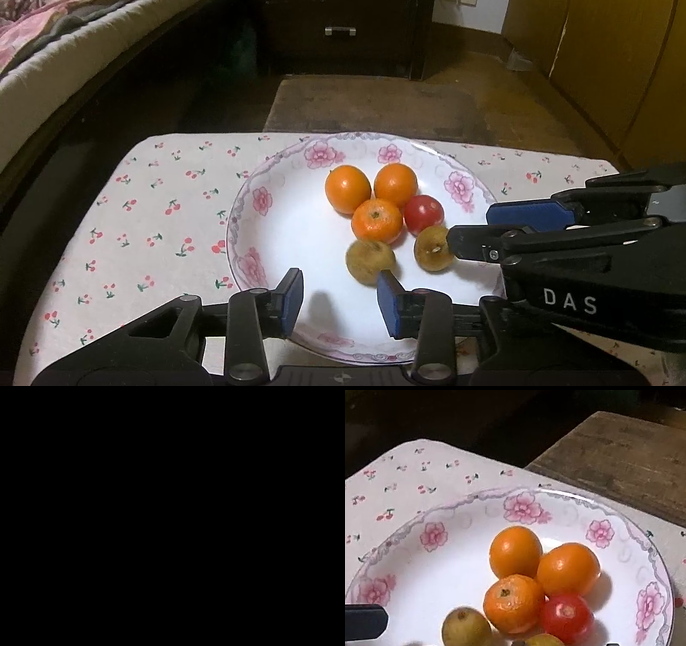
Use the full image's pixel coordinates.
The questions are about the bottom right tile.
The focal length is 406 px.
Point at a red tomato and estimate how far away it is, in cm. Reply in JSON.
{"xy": [567, 619], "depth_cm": 20.0}
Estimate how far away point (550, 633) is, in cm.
20.2
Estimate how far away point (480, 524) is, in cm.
27.1
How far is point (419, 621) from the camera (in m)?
0.231
